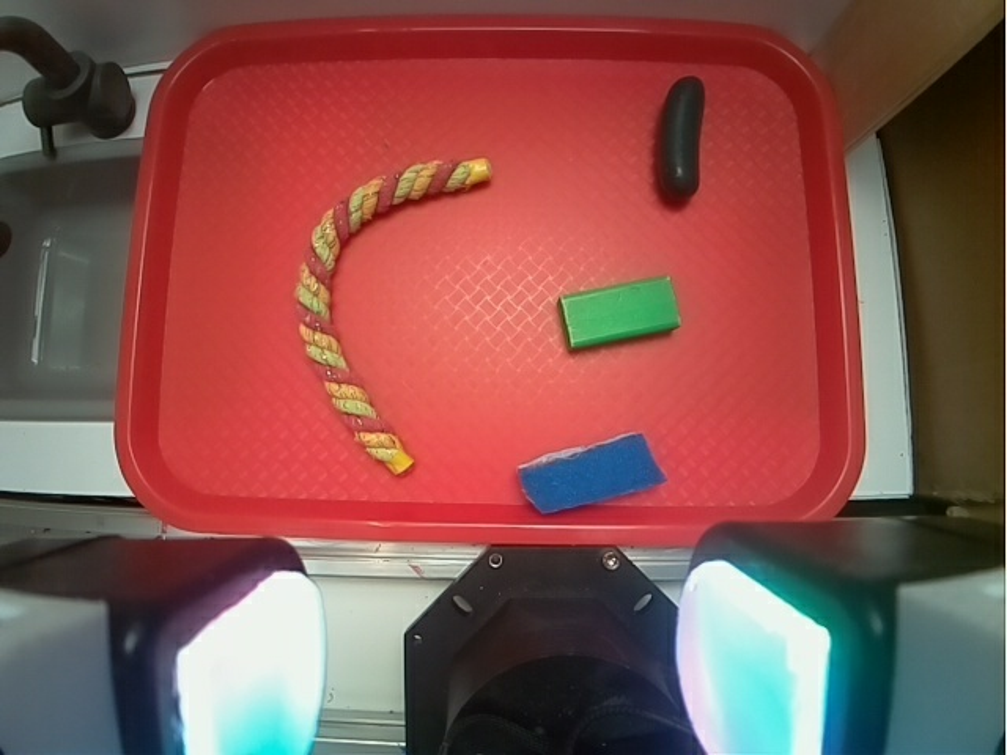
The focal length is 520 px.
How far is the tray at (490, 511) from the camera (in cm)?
28.3
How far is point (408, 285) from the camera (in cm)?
28.6
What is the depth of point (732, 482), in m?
0.271
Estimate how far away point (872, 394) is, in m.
0.276
